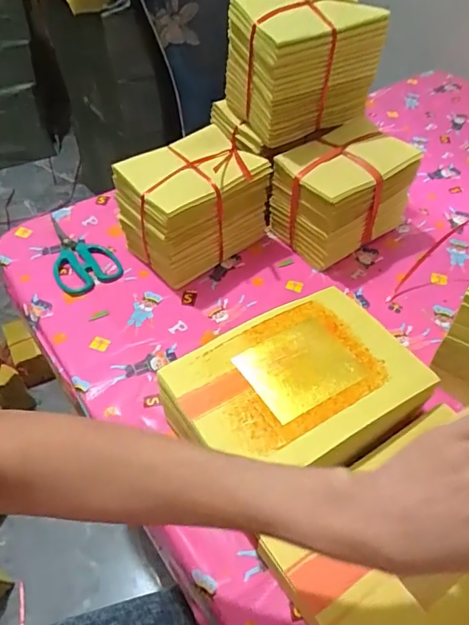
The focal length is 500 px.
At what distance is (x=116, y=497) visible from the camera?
0.29 metres

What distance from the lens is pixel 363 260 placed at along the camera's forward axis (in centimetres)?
68.6

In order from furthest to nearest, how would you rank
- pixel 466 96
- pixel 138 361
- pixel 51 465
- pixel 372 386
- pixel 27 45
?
1. pixel 27 45
2. pixel 466 96
3. pixel 138 361
4. pixel 372 386
5. pixel 51 465

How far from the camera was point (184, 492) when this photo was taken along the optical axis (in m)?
0.29

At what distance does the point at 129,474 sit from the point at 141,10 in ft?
3.94

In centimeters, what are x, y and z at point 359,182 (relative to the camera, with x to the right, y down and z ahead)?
(14.9, -15.5, 58.8)

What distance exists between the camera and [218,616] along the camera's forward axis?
1.372 feet

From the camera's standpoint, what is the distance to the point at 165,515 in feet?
0.98

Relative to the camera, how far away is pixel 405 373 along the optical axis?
0.47 metres

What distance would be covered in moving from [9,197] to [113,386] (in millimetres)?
1692

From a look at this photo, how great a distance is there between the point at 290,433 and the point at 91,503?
0.20 metres

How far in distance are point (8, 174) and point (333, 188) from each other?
193.8cm

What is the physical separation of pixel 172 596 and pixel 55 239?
0.50 metres

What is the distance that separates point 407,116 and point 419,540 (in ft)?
2.86

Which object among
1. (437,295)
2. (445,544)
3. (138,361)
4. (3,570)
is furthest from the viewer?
(3,570)

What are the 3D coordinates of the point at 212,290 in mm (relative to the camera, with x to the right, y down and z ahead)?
(-29, -29, 650)

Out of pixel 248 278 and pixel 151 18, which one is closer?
pixel 248 278

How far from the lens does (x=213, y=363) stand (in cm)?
49.0

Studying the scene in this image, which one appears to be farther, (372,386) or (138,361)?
(138,361)

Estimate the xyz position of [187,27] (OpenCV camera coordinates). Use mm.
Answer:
(-116, -707, 1241)

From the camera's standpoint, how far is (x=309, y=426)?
1.438 feet

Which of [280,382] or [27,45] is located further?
[27,45]

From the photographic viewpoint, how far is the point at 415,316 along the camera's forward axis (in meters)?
0.62
